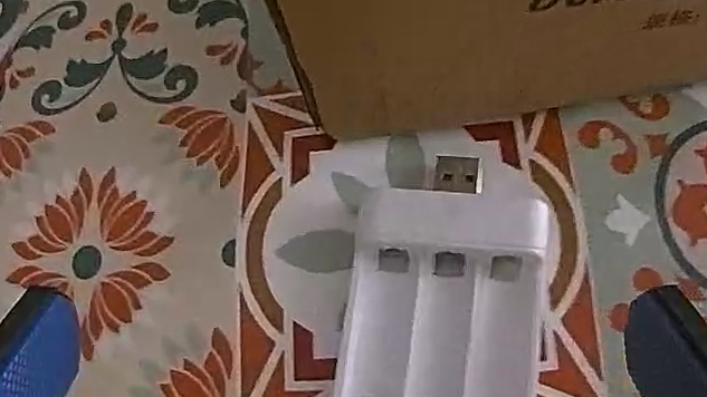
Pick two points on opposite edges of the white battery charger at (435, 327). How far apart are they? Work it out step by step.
Real size ≈ 4.7 cm
Endpoints: (344, 317), (541, 339)
Apparent size = √((541 - 344)² + (339 - 317)²) = 198 px
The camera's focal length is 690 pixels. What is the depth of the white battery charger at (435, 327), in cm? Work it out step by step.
Distance = focal length · real size / apparent size = 690 · 4.7 / 198 = 16.4 cm
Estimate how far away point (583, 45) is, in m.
0.16
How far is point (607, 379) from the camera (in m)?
0.15
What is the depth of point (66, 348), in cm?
10.5
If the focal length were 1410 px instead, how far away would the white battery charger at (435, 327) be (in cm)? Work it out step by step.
Distance = focal length · real size / apparent size = 1410 · 4.7 / 198 = 33.5 cm
